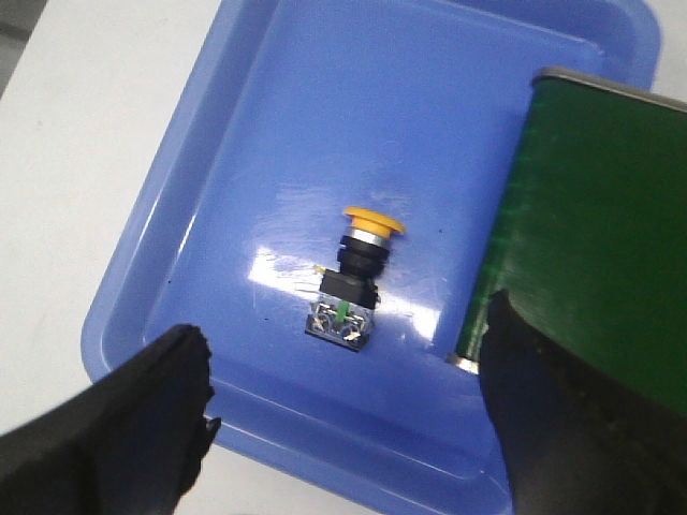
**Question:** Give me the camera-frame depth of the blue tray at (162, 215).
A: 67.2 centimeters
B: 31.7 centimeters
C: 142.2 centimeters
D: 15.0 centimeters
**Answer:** B

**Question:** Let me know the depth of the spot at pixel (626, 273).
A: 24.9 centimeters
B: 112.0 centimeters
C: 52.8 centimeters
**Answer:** A

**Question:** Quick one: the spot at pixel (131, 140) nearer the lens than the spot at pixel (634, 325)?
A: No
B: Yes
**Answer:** A

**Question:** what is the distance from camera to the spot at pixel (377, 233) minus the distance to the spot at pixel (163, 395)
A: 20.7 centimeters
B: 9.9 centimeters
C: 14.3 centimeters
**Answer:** A

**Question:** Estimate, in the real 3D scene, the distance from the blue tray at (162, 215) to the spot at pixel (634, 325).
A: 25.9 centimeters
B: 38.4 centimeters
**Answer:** A

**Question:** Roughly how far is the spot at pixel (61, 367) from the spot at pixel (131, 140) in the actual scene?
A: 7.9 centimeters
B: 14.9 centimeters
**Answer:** B

